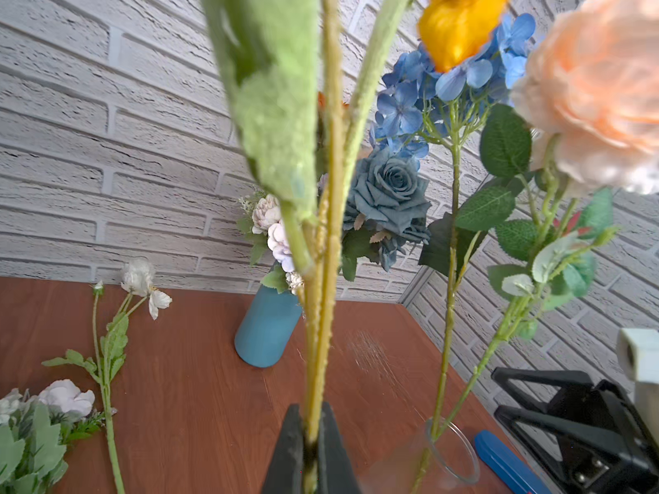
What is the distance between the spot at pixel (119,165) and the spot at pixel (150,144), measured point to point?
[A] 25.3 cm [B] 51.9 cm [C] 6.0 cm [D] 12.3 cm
C
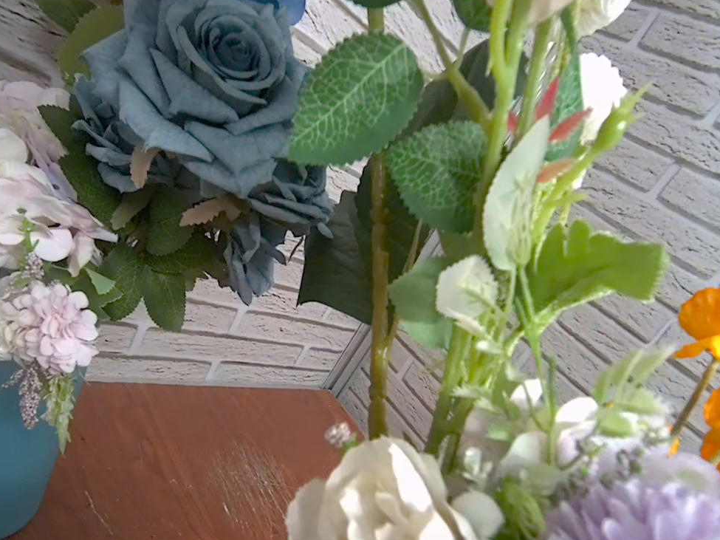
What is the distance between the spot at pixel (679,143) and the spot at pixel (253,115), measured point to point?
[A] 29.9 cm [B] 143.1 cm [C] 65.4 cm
C
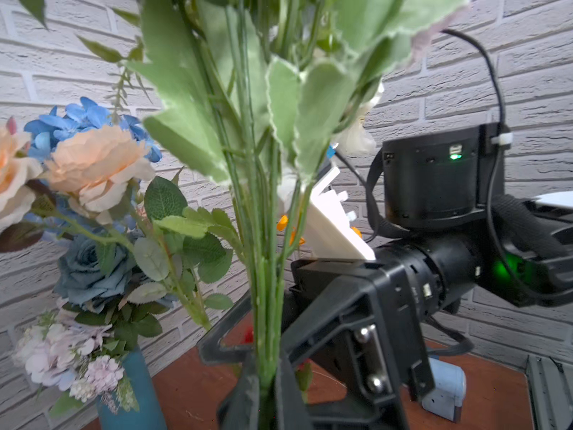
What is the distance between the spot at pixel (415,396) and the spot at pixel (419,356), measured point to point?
1.9 cm
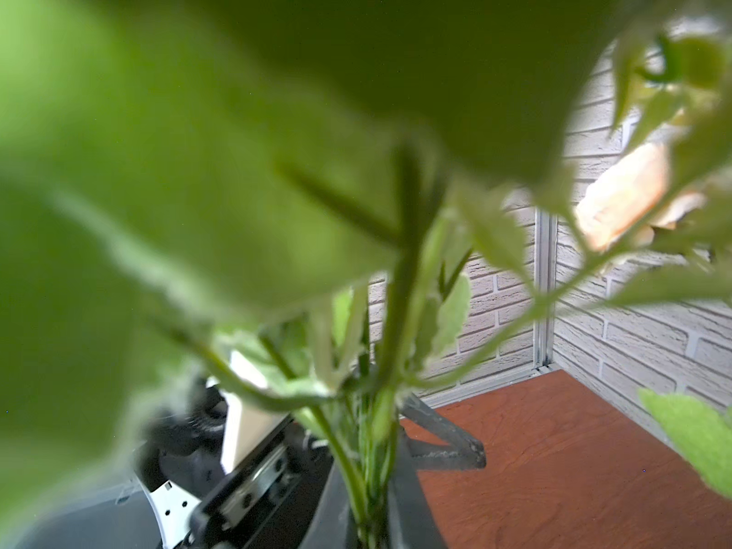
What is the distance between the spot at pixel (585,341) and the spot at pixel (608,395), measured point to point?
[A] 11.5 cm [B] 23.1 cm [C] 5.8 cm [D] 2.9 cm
A
